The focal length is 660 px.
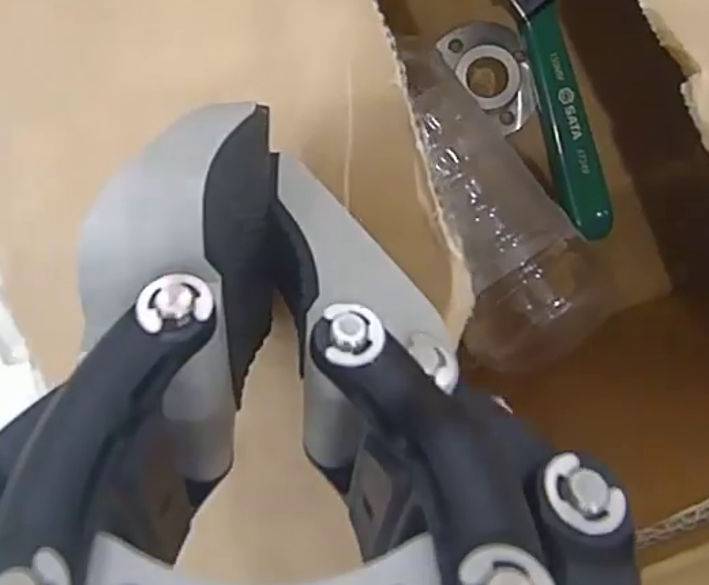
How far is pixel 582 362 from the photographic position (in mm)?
284

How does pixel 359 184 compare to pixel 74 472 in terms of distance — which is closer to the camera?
pixel 74 472

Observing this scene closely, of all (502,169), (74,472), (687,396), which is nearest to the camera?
(74,472)

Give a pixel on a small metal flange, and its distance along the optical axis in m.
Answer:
(491, 74), 0.312 m

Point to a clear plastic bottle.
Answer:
[502,242]

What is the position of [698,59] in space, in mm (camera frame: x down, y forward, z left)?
(-56, 159, -84)

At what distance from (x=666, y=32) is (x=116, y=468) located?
0.156m

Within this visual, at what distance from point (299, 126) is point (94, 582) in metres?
0.106

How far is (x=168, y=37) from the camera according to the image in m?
0.147

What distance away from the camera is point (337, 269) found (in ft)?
0.346

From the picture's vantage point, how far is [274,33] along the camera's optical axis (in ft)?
0.472

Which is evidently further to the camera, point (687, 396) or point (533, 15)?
point (533, 15)

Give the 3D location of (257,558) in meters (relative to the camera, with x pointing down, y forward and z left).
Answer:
(0.062, 0.165, 0.023)

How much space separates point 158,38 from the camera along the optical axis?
0.485ft

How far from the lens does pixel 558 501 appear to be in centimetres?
8.0

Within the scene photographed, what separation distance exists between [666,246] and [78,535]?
0.312 meters

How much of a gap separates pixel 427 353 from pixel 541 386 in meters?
0.190

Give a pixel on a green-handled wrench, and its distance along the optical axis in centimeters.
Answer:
[559,116], 30.7 centimeters

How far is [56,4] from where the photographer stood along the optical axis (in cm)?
15.0

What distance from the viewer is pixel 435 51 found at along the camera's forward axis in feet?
0.946
